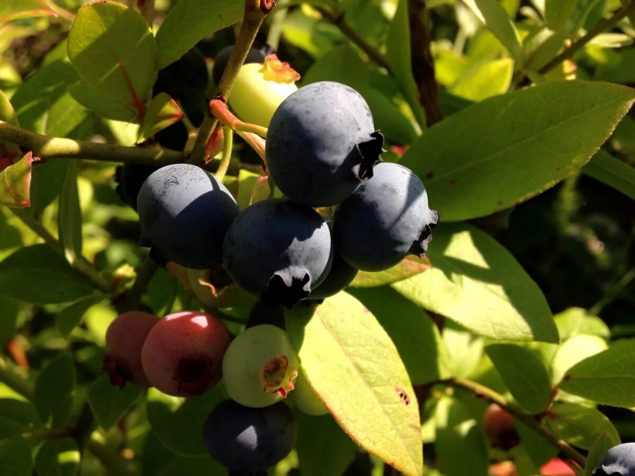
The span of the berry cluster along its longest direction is 1.8 inches.
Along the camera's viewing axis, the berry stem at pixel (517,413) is 6.6 inches out.
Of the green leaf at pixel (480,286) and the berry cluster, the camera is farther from the green leaf.
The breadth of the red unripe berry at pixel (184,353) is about 0.5 inches.
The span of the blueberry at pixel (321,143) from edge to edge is 0.6 inches.
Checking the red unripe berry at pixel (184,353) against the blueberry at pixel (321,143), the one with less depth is the blueberry.
